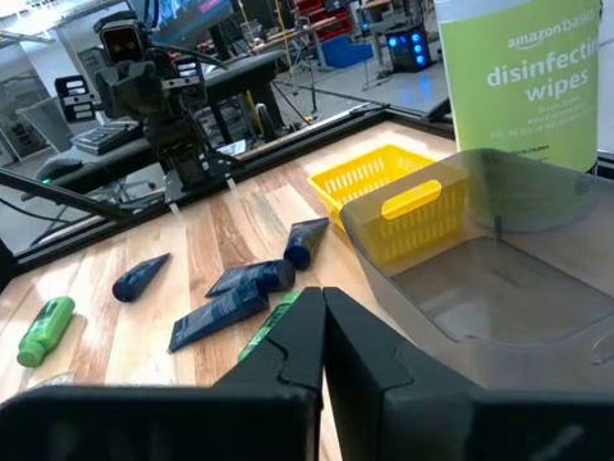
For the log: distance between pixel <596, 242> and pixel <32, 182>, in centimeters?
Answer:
75.8 centimeters
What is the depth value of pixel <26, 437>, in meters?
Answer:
0.033 meters
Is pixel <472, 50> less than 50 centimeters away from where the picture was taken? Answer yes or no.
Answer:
yes
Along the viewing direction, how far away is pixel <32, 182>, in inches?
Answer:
26.1 inches
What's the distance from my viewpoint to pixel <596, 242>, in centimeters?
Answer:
28.6 centimeters
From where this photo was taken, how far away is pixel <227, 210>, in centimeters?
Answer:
65.6 centimeters
